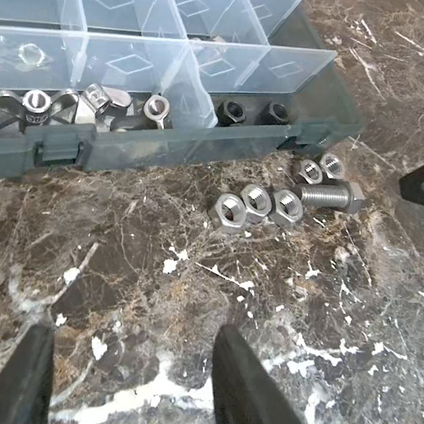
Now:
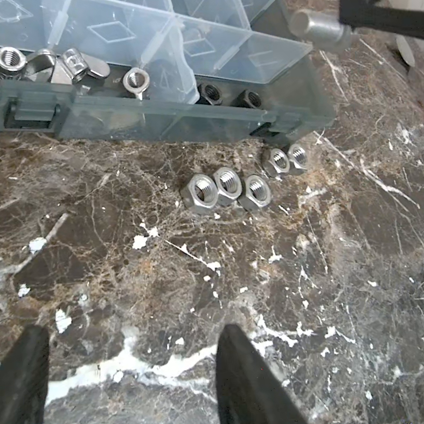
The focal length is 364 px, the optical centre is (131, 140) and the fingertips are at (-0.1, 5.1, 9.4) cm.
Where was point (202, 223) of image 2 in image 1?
[232, 242]
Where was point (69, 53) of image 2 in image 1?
[91, 89]
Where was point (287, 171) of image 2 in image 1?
[320, 181]
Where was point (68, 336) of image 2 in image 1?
[104, 363]
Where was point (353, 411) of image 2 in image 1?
out of view
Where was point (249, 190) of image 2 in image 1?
[280, 206]
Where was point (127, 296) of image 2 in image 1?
[160, 320]
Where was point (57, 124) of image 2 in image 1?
[83, 160]
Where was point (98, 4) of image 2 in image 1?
[114, 41]
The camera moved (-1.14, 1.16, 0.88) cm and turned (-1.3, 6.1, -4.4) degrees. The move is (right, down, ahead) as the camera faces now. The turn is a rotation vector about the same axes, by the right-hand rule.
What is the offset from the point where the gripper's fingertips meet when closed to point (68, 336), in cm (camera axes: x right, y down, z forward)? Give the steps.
In image 1: (104, 363)
Lens distortion: small, but non-square pixels can throw off triangulation
Estimated depth ≈ 18.8 cm
Right of the camera ≈ -3.3 cm
Down from the camera ≈ 9.5 cm
Offset = (right, down, depth) − fingertips = (-3.3, 9.5, 18.8) − (-0.1, 5.1, 9.4) = (-3.2, 4.4, 9.4) cm
Is that point where the fingertips would close? no
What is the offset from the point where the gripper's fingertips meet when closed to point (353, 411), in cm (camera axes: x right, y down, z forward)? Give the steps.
In image 1: out of view, so can't triangulate
Estimated depth ≈ 24.3 cm
Right of the camera ≈ 14.9 cm
Down from the camera ≈ 17.0 cm
Offset = (right, down, depth) − fingertips = (14.9, 17.0, 24.3) − (-0.1, 5.1, 9.4) = (15.0, 11.9, 14.9) cm
Is that point where the fingertips would close? no
